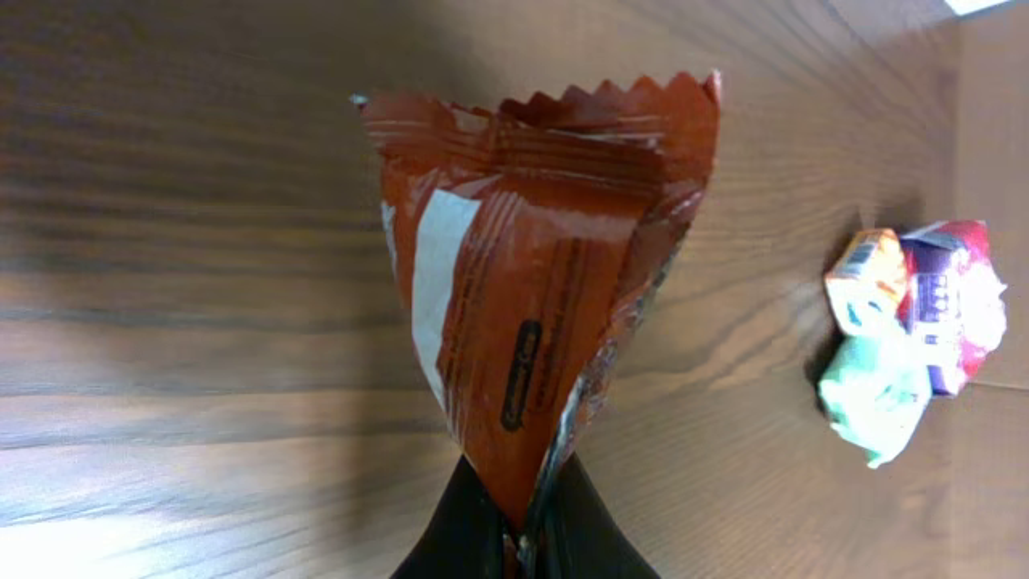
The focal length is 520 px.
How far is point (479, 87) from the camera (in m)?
0.203
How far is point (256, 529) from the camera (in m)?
0.157
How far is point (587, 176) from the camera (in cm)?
8.0
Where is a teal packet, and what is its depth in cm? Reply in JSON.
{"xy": [873, 385], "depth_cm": 36.5}
